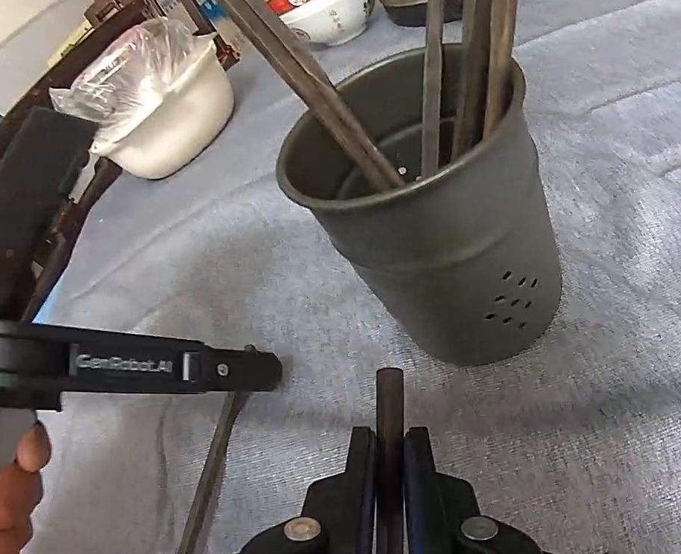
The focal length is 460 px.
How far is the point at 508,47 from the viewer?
4.43 inches

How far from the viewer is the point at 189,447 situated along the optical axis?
0.758ft

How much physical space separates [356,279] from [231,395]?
0.299 feet

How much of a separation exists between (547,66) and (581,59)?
0.084 ft

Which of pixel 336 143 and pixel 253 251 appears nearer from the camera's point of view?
pixel 336 143

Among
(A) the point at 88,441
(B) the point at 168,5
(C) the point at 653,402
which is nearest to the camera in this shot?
(C) the point at 653,402

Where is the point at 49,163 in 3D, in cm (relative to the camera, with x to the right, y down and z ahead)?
(-10.2, -4.1, 13.3)

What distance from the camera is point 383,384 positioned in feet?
0.429

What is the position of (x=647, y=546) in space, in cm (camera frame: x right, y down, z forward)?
(9.9, 8.7, 10.5)

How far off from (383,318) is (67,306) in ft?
1.302

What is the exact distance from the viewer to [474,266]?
130 mm

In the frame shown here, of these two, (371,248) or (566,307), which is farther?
(566,307)

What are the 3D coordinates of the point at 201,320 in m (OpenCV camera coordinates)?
(-0.092, 0.027, 0.291)

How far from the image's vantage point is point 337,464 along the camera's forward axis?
184 mm

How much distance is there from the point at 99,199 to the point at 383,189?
564 millimetres

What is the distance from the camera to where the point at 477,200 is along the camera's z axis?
11.2 cm

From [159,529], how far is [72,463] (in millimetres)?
129

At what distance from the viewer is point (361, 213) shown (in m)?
0.114

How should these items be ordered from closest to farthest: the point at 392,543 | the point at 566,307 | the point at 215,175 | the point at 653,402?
1. the point at 392,543
2. the point at 653,402
3. the point at 566,307
4. the point at 215,175

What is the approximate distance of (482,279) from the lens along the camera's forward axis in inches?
5.31

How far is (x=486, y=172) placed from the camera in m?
0.108

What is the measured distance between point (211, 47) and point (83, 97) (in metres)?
0.146

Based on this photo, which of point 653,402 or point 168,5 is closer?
point 653,402
